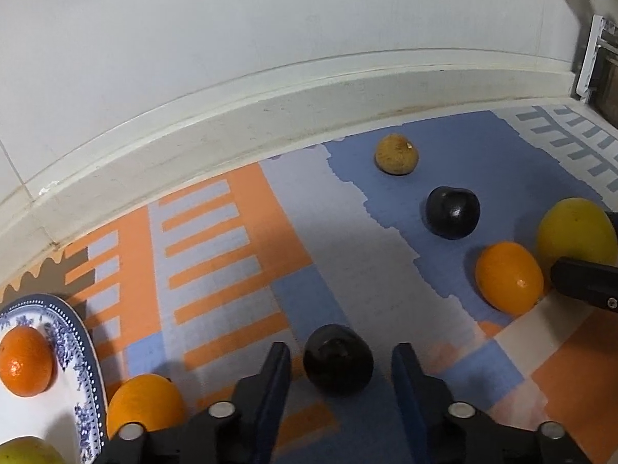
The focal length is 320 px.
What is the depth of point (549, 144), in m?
0.242
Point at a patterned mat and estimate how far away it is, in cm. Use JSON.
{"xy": [252, 251], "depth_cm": 16.7}
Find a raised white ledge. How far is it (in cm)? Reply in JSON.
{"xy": [241, 111], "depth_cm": 20.5}
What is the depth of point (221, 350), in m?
0.132
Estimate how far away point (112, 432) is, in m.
0.082
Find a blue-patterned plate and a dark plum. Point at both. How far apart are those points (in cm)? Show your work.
Blue-patterned plate: at (87, 384), depth ~ 10.5 cm
Dark plum: at (339, 359), depth ~ 10.6 cm
Gap across the image ~ 12.0 cm
Depth gap = 10.6 - 10.5 = 0.1 cm
Total distance = sqrt(gap across the image**2 + depth gap**2) = sqrt(12.0**2 + 0.1**2) = 12.0 cm
